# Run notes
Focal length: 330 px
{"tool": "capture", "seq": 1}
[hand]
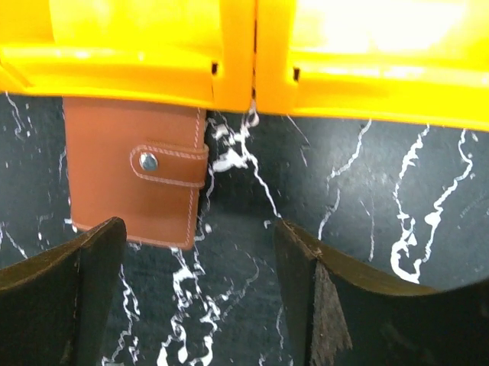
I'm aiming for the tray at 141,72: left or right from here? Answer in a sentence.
It's left for the tray at 141,72.

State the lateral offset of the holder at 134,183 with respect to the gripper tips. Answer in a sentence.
My estimate is 3.5 cm left.

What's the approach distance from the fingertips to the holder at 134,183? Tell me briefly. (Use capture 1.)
The holder at 134,183: 3.5 cm.

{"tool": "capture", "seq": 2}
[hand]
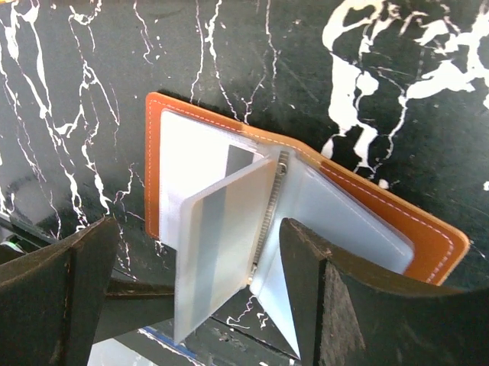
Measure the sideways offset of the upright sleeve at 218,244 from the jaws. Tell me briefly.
Looks like 1.0 cm right.

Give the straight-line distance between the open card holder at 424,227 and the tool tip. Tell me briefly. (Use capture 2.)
9.0 cm away.

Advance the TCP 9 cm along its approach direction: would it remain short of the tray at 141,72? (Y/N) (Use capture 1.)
N.

